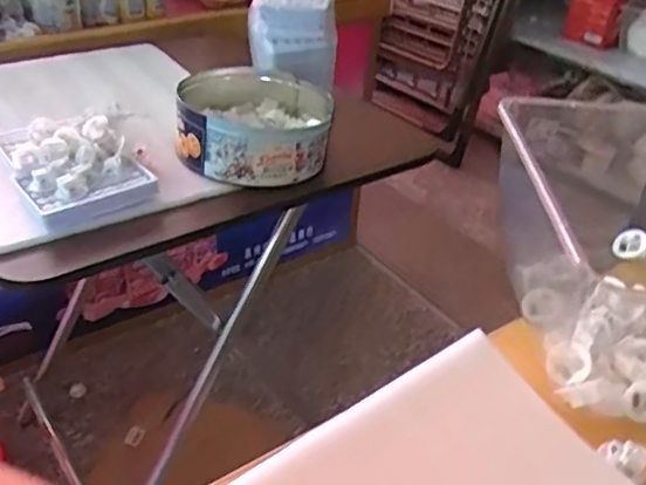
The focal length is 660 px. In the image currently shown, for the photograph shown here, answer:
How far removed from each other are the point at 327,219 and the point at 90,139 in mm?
1044

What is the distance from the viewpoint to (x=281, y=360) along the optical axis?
156.0cm

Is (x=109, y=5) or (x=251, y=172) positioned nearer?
(x=251, y=172)

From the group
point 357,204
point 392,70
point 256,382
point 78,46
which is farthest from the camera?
point 392,70

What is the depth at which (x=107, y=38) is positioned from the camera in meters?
1.143

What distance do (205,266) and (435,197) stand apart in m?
0.875

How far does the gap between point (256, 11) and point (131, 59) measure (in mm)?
215

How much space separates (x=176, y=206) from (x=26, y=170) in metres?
0.164

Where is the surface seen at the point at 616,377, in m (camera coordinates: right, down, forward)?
(0.215, 0.099, 0.499)

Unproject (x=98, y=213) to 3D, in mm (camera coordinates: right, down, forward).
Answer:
(-236, -30, 687)

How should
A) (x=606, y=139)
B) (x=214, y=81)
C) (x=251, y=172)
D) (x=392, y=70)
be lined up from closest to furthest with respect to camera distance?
(x=251, y=172), (x=214, y=81), (x=606, y=139), (x=392, y=70)

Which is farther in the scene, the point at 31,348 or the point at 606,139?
the point at 606,139

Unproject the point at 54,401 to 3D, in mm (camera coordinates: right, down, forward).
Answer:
(-563, 332, 1362)

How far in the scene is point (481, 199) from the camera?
2232 millimetres

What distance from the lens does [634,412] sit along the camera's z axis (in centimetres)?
48.1

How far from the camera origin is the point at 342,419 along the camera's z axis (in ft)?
1.400

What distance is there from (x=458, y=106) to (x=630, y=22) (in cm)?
56.3

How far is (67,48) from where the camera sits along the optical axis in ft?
3.574

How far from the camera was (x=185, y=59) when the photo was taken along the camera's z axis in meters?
1.208

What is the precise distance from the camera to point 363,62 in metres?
1.540

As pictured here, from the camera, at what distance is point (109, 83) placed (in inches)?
37.77

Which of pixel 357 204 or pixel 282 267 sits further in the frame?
pixel 357 204

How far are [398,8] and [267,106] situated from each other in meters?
1.621
